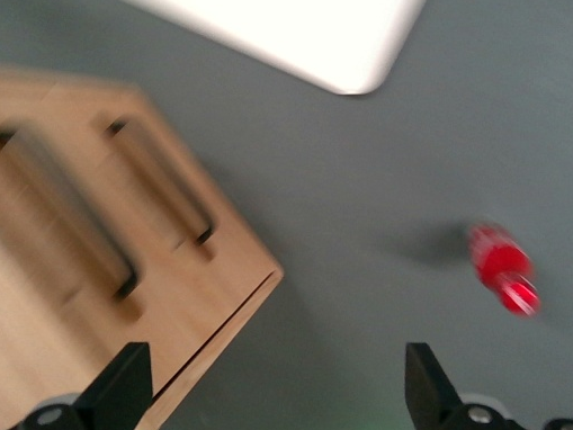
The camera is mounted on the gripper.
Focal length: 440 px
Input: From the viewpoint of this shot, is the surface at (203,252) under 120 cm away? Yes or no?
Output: yes
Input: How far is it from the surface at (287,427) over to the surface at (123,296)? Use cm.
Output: 42.9 cm
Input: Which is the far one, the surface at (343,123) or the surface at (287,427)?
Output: the surface at (287,427)
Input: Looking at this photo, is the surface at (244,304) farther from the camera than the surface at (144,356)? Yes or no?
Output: yes
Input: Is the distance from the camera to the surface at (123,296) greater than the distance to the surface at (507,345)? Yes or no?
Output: no
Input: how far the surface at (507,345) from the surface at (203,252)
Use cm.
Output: 40.3 cm
